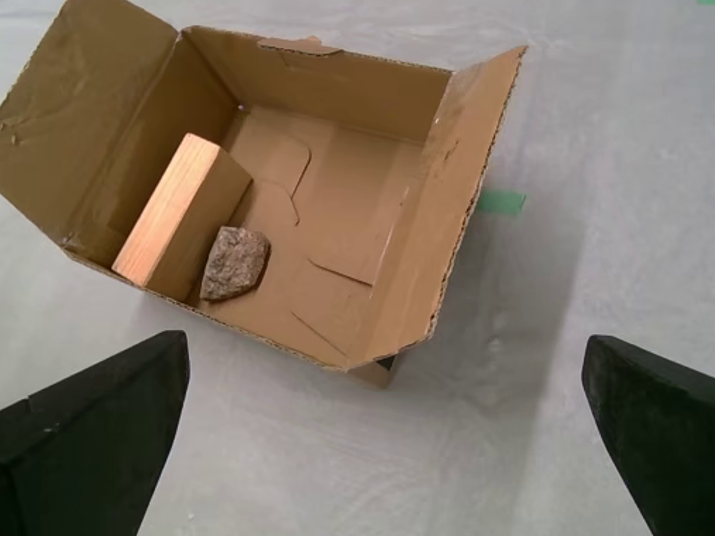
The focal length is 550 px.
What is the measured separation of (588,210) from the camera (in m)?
0.38

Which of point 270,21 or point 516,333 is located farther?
point 270,21

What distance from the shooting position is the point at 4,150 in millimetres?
325

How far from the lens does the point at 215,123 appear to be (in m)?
0.46

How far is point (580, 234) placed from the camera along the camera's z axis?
1.221 feet

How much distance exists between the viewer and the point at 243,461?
375 millimetres

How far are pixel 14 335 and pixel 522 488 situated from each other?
1.360 feet

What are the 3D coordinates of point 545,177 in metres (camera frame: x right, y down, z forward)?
(0.133, -0.065, 0.391)

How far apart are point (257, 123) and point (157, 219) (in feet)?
0.44

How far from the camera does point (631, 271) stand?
14.03 inches

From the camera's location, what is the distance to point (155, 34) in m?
0.39

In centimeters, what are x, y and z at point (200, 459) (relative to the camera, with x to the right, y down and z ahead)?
(-11.0, 13.5, 38.2)

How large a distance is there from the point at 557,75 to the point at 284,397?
0.31 meters

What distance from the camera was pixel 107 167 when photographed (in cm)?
38.2

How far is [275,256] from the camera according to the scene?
1.376ft

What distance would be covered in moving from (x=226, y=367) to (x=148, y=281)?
84mm

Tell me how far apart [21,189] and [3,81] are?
31.3 cm

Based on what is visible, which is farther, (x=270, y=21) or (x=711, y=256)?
(x=270, y=21)

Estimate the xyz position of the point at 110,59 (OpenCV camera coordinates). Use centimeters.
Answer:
(-17.0, -14.3, 36.4)

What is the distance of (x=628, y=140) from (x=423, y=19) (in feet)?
0.64
